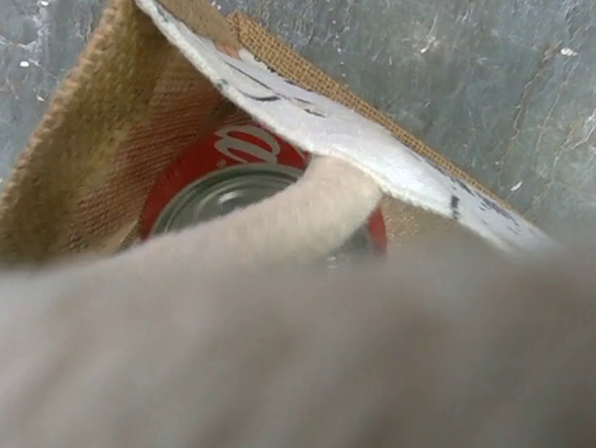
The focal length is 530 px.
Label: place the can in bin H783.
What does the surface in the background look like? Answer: Grey, scuffed and speckled
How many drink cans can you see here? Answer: There is one drink can.
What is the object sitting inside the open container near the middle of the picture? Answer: It is a red Coca-Cola can.
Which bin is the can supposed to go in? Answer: The can should go in bin H783.
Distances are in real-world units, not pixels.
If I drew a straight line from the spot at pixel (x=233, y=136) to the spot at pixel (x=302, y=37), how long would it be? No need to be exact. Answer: Looks like 12 centimeters.
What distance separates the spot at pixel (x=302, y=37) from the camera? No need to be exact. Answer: It's about 22 centimeters away.
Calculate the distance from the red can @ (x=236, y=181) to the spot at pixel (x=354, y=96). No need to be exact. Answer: Straight line: 12 centimeters.
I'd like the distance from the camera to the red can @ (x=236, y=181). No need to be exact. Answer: Around 12 centimeters.
